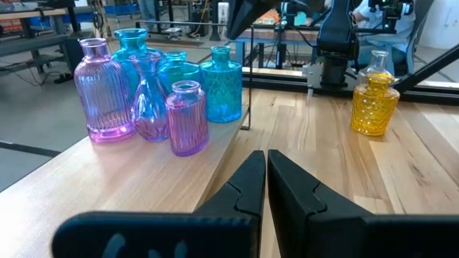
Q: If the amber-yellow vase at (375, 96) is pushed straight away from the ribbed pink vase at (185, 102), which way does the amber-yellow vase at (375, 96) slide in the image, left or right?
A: right
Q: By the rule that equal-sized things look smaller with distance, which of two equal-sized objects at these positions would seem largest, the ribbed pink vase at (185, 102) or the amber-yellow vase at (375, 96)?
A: the ribbed pink vase
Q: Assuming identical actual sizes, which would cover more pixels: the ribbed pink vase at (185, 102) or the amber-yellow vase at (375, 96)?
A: the ribbed pink vase
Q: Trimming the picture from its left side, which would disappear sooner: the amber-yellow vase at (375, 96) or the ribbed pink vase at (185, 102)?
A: the ribbed pink vase
